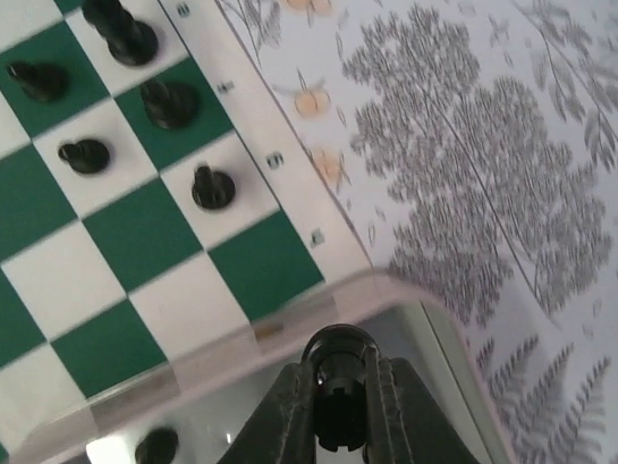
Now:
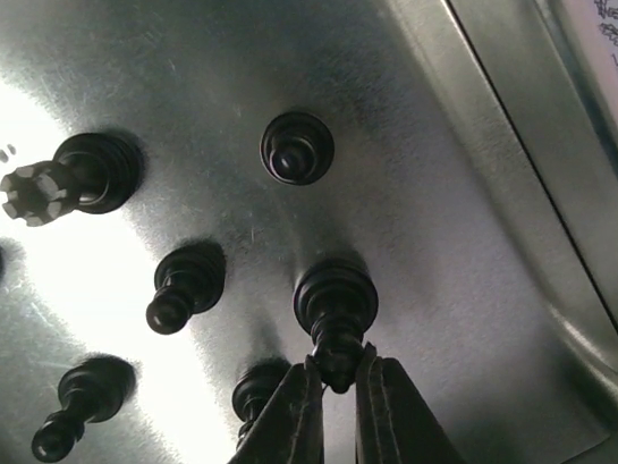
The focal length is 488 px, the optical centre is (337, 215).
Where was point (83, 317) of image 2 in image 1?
out of view
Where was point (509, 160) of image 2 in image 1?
out of view
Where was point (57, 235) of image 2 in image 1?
out of view
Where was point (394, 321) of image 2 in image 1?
out of view
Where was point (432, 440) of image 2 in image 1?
on the gripper
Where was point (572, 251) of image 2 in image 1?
out of view
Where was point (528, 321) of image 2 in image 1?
out of view
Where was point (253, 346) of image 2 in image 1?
out of view
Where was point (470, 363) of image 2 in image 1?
out of view
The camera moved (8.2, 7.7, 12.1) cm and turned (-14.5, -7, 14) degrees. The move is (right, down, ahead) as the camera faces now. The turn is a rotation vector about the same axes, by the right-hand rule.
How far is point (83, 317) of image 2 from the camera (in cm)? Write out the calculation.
In image 1: out of view, so can't triangulate
Estimated depth ≈ 11.7 cm
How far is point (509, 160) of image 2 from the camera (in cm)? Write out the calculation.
In image 1: out of view, so can't triangulate
Estimated depth ≈ 11.2 cm
